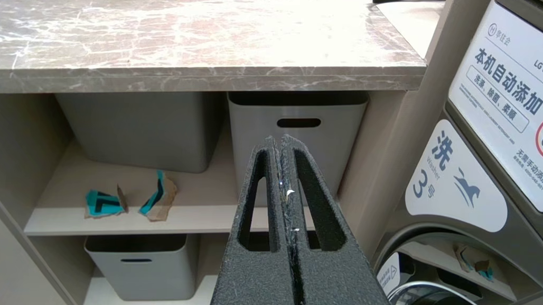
How much more distant than the spot at (323, 68) is the spot at (179, 210) in centimeters? Number only.
33.5
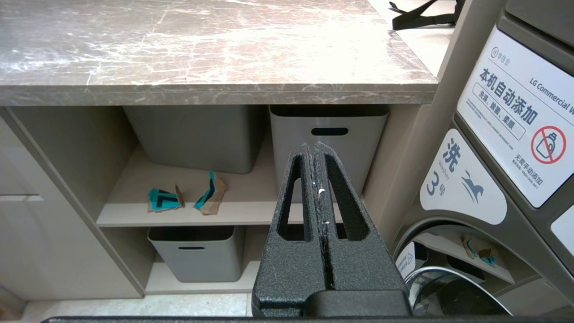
How much more distant than the spot at (476, 220) is the spot at (101, 65) in centimeters? Number only.
12.7
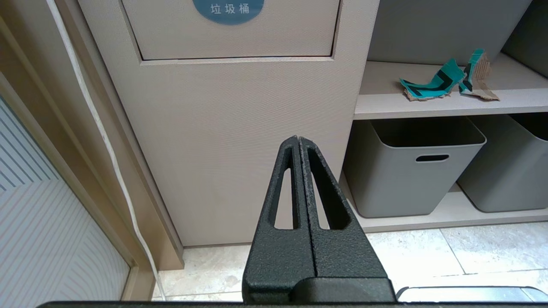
How much more distant than the spot at (219, 121) is the spot at (229, 171) in centimeters? Number only.
9.1
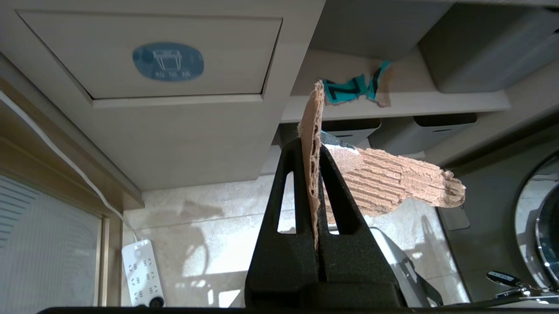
How much more distant than the spot at (95, 177) is the spot at (406, 45) in centimeters? Number only.
11.9
